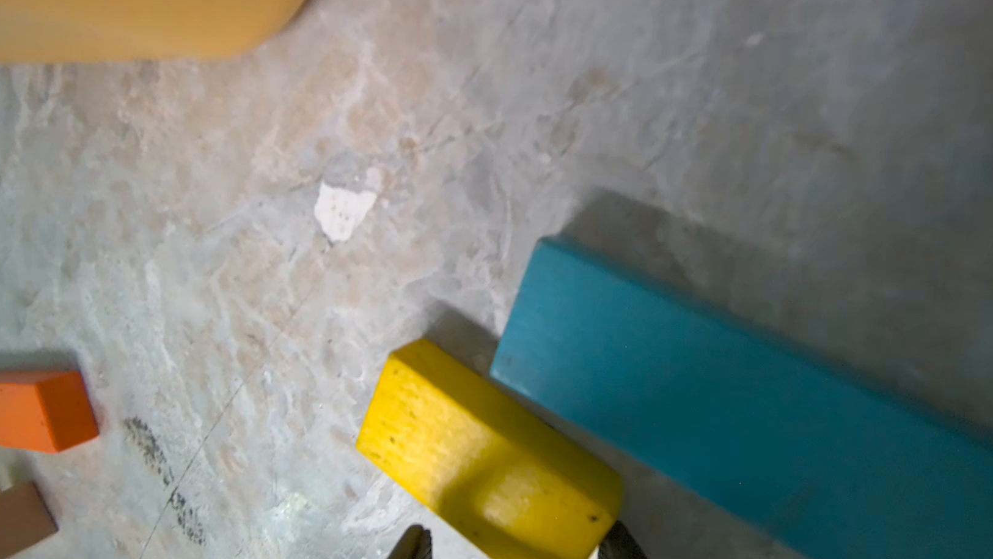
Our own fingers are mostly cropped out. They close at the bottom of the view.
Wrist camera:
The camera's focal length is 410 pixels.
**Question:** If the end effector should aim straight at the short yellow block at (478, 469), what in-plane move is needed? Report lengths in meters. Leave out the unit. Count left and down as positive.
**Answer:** (0.006, -0.019)

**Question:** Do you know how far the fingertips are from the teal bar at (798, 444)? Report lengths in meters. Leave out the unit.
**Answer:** 0.063

